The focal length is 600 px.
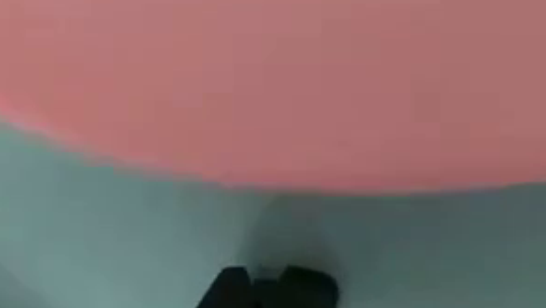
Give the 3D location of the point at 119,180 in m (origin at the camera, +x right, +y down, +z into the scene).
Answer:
(-0.031, 0.005, 0.117)

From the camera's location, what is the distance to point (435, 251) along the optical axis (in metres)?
0.107

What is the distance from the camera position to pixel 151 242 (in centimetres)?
12.0

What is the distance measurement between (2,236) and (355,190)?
78 mm

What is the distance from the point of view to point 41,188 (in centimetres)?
12.2

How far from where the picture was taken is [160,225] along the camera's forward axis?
0.387 ft

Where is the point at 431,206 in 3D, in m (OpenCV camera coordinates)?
(0.026, 0.009, 0.105)

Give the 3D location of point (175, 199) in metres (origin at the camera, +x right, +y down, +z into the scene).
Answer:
(-0.019, 0.009, 0.115)

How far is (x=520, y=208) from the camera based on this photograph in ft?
0.334

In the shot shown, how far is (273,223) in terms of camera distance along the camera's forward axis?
11.3 centimetres

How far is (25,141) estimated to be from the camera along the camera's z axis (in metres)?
0.119

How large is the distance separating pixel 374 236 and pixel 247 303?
0.110 ft

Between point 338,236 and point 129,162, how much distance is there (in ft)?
0.139

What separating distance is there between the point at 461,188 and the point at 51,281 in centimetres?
8.8

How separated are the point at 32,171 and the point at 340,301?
68mm

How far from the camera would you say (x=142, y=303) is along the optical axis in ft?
0.410

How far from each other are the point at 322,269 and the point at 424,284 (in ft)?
0.059

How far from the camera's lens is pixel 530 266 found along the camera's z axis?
104mm
